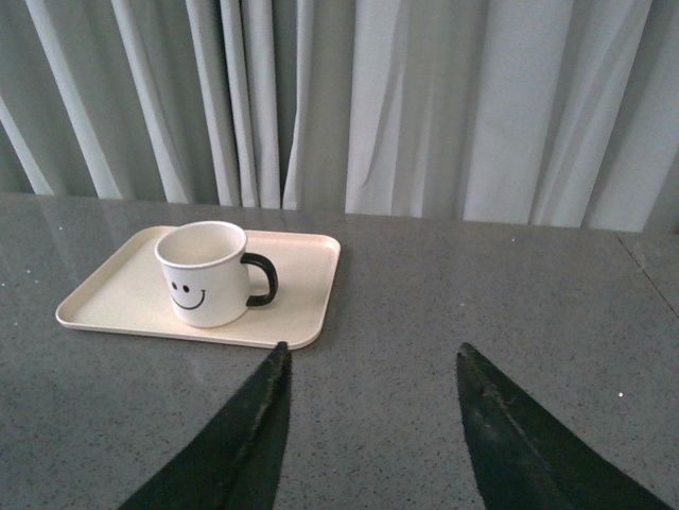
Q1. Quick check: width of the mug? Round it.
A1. 10 cm

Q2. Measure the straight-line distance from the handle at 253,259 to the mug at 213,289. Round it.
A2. 5 cm

